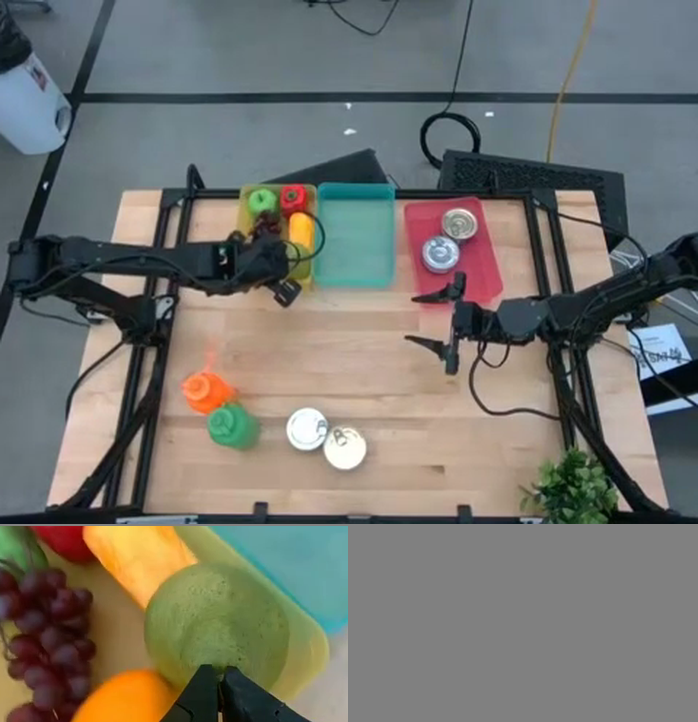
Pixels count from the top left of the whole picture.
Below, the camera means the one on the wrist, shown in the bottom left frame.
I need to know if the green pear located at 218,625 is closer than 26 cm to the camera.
Yes.
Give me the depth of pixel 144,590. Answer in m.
Looking through the camera, pixel 144,590 is about 0.196 m away.
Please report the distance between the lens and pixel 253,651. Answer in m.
The distance between the lens and pixel 253,651 is 0.122 m.
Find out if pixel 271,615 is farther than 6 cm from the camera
Yes.
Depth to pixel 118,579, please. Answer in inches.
The distance between the lens and pixel 118,579 is 8.3 in.
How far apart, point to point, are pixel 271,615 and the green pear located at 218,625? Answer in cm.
The segment joining pixel 271,615 and the green pear located at 218,625 has a length of 3.0 cm.
